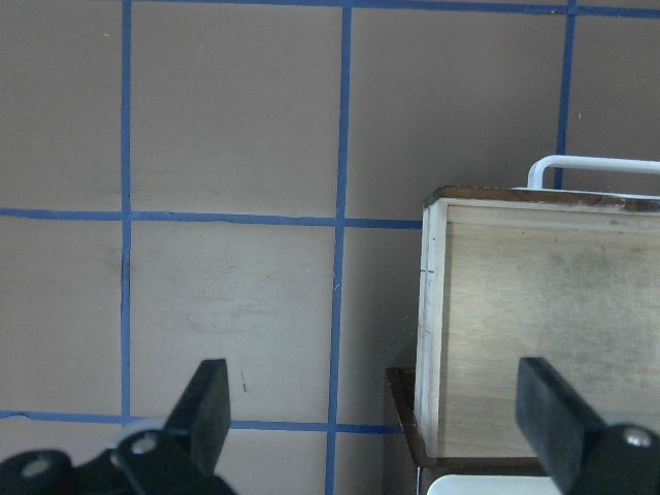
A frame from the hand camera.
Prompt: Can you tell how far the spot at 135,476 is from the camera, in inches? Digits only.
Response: 3.4

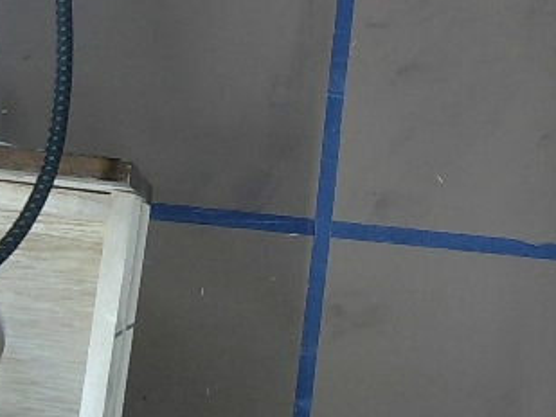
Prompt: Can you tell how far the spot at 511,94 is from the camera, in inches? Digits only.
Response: 19.3

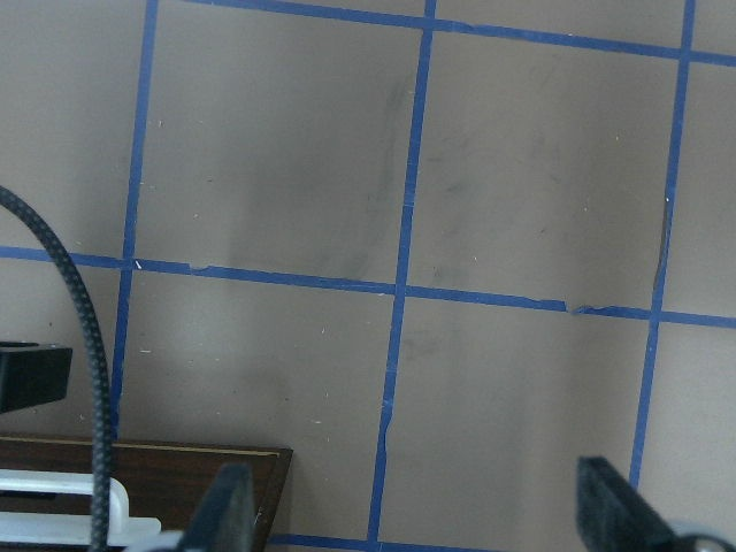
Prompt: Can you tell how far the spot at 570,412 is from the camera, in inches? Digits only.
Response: 19.6

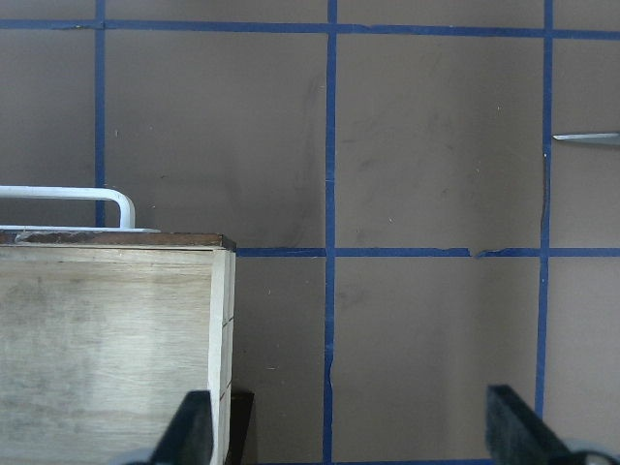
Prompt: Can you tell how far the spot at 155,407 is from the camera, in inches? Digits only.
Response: 14.4

